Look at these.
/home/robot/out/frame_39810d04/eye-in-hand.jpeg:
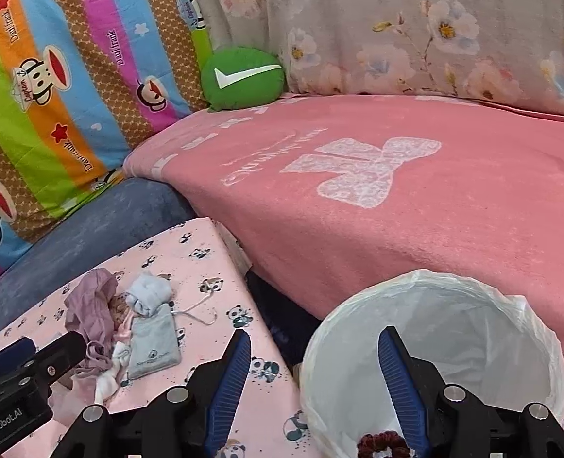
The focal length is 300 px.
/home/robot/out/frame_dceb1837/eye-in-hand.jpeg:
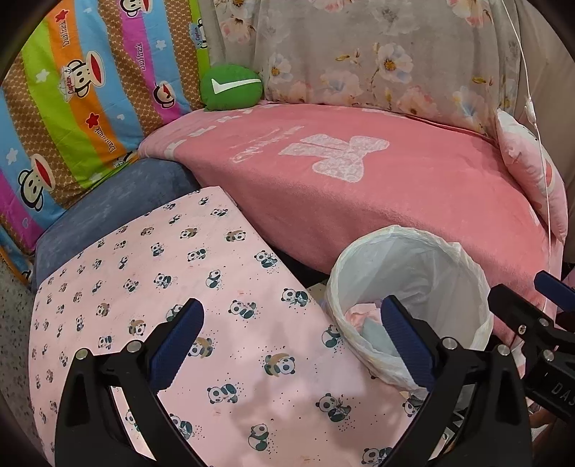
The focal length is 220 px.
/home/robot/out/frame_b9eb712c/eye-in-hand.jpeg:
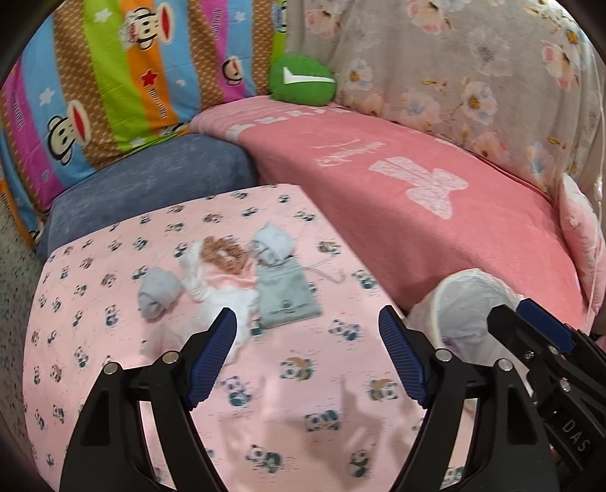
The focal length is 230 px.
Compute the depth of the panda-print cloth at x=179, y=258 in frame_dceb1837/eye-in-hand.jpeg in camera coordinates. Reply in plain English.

It's 0.34m away.

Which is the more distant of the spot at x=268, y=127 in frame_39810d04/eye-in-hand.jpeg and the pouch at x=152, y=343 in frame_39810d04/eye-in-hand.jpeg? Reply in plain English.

The spot at x=268, y=127 in frame_39810d04/eye-in-hand.jpeg, I'd say.

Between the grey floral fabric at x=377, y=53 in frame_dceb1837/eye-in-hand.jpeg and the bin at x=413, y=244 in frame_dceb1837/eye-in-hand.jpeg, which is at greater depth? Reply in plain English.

The grey floral fabric is farther.

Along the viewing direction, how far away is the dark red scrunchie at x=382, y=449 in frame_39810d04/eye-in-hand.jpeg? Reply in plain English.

The dark red scrunchie at x=382, y=449 in frame_39810d04/eye-in-hand.jpeg sits about 0.33m away.

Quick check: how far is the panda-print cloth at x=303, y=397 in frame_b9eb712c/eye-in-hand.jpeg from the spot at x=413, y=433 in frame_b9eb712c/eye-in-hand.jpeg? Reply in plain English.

0.13m

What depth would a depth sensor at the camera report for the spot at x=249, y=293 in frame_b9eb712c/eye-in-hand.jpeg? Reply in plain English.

It's about 0.27m away.

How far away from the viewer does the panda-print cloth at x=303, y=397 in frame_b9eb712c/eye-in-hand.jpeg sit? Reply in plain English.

0.21m from the camera.

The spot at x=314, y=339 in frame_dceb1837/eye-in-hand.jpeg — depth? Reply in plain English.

Approximately 0.24m.

